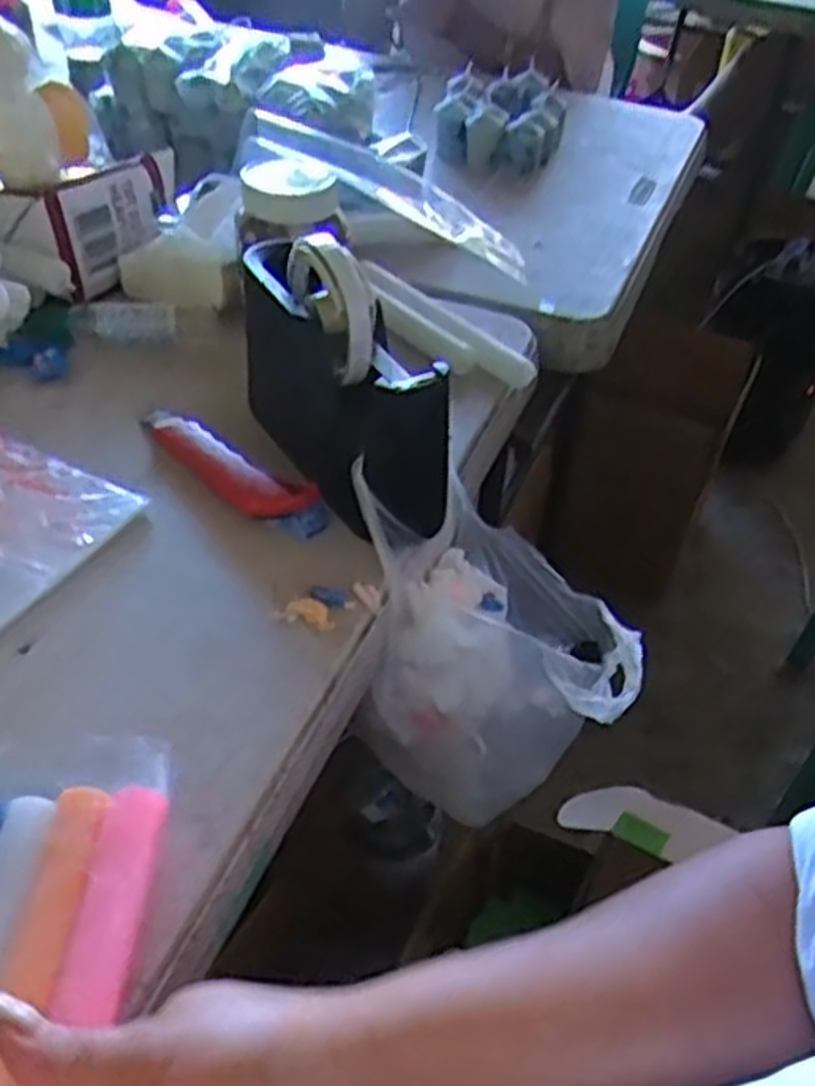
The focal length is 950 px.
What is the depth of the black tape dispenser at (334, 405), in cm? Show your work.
Opposite edges: (242, 264), (446, 508)
Real size ≈ 18.7 cm
Size in the image = sqrt((446 - 242)^2 + (508 - 264)^2) = 318 px
Distance from the camera = focal length * real size / size in the image = 950 * 18.7 / 318 = 55.9 cm
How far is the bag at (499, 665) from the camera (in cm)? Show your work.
Opposite edges: (456, 475), (458, 823)
Real size ≈ 22.0 cm
Size in the image = sqrt((458 - 456)^2 + (823 - 475)^2) = 348 px
Distance from the camera = focal length * real size / size in the image = 950 * 22.0 / 348 = 60.1 cm
